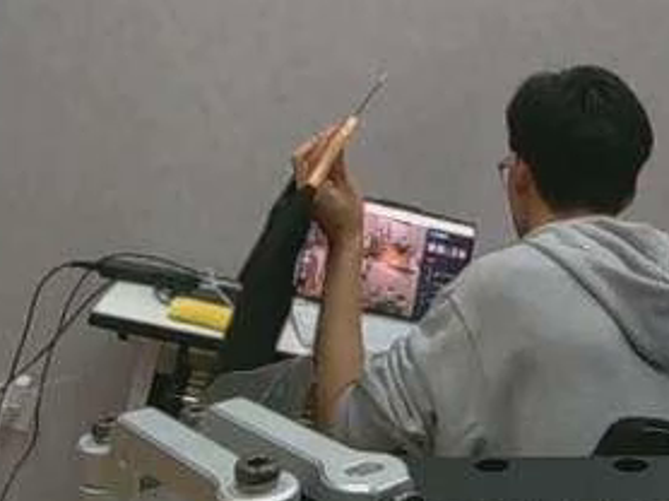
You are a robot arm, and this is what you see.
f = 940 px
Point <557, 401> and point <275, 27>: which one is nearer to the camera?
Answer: Point <557, 401> sits closer.
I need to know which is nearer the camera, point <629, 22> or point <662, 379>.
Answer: Point <662, 379>, it seems.
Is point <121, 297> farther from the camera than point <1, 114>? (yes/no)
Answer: no
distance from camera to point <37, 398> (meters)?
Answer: About 2.12 m from the camera.
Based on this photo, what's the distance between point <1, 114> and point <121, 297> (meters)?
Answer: 0.58 m or so.
